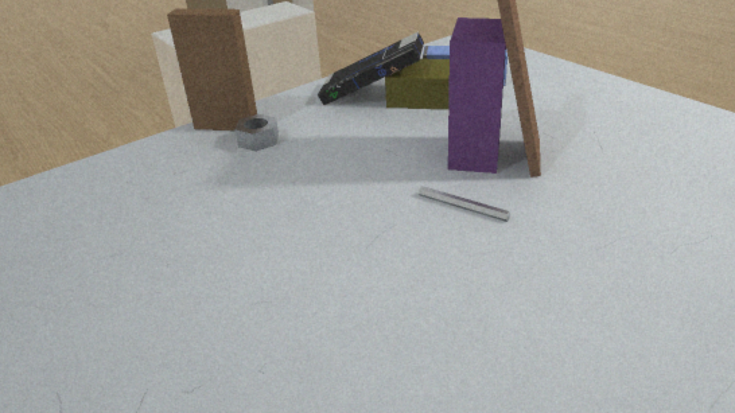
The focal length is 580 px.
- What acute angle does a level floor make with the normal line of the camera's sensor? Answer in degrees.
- 36 degrees
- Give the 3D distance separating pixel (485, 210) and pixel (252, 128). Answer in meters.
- 0.224 m
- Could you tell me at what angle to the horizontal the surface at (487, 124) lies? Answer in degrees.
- 90 degrees
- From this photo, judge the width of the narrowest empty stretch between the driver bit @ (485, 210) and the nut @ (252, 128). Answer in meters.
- 0.144 m
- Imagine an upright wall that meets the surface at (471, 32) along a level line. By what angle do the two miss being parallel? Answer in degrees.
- 90 degrees
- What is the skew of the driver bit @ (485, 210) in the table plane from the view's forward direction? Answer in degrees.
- 55 degrees
